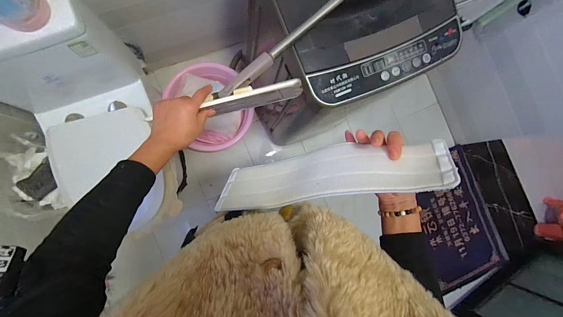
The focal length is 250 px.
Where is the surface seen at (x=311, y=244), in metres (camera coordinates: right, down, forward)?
(0.033, 0.095, 0.278)

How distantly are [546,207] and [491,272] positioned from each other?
0.590 m

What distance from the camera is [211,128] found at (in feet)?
4.058

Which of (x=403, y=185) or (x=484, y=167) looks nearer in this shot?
(x=403, y=185)

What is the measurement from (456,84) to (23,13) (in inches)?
67.37

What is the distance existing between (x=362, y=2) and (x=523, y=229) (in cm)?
177.0

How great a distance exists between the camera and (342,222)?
324 millimetres

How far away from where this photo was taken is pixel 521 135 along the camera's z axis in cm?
123.9

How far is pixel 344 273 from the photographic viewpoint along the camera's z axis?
23.5cm

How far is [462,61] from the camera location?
128.5cm

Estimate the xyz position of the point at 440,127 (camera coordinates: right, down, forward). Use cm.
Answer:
(101.2, -19.7, 160.1)

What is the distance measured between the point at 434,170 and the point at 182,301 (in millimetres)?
331

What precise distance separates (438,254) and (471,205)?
0.358 metres

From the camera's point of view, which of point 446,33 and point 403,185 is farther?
point 446,33

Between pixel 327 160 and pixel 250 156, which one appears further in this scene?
pixel 250 156

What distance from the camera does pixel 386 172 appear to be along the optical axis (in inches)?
14.28

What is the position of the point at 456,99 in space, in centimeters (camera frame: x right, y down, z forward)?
(98.6, -33.0, 142.1)

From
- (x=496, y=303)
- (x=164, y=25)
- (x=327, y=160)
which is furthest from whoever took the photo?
(x=496, y=303)

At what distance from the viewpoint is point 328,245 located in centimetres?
27.1

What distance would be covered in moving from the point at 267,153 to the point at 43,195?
0.933 m

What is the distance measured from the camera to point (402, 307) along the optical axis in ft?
0.792

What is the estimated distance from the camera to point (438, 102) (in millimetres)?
1550

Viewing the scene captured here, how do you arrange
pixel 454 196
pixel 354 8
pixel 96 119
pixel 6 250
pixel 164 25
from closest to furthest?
1. pixel 6 250
2. pixel 354 8
3. pixel 96 119
4. pixel 164 25
5. pixel 454 196
